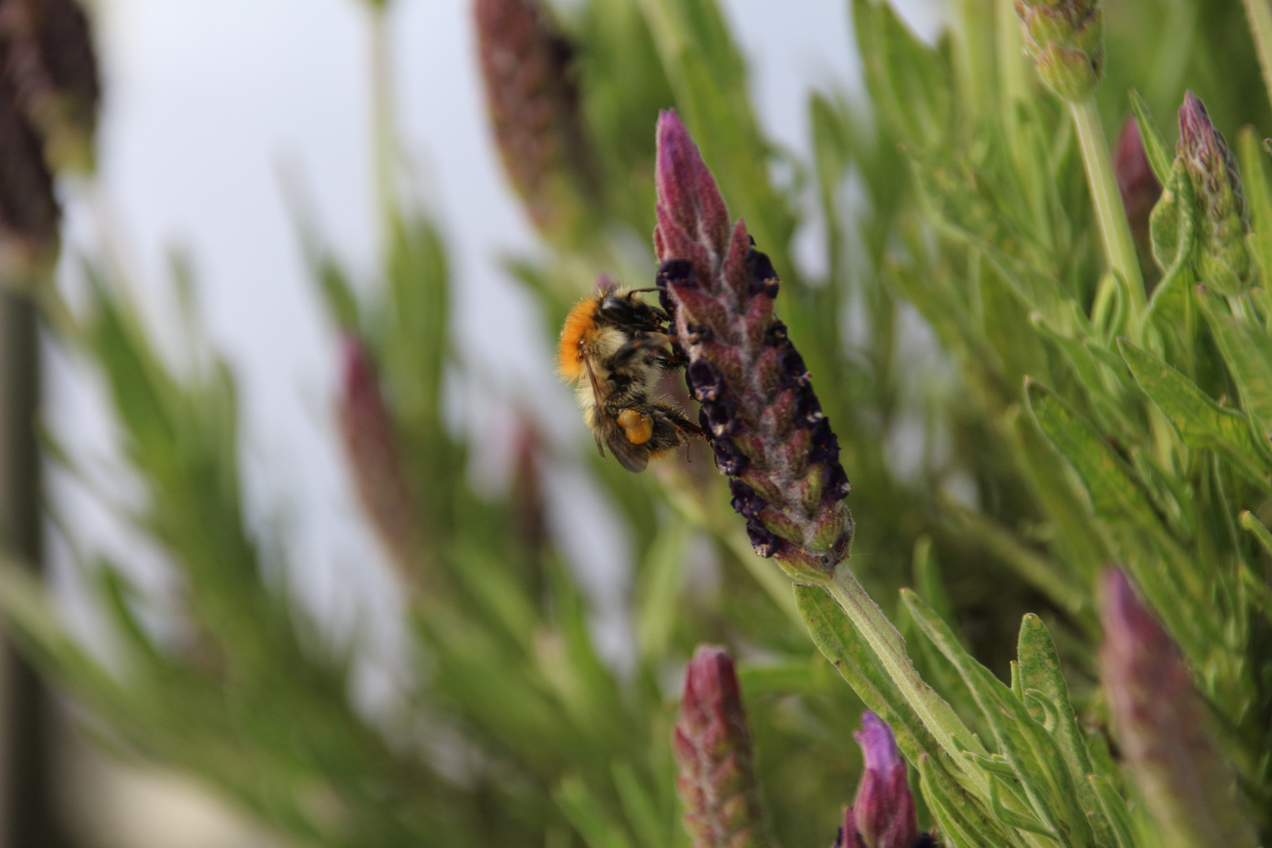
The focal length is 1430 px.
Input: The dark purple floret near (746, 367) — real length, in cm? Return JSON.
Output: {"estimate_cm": 3.2}
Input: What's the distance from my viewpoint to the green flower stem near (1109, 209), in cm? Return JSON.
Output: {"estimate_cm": 10.3}
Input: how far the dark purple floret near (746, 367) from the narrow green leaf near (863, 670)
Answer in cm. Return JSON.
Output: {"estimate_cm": 2.6}
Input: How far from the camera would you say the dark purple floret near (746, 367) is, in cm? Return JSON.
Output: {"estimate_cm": 9.2}
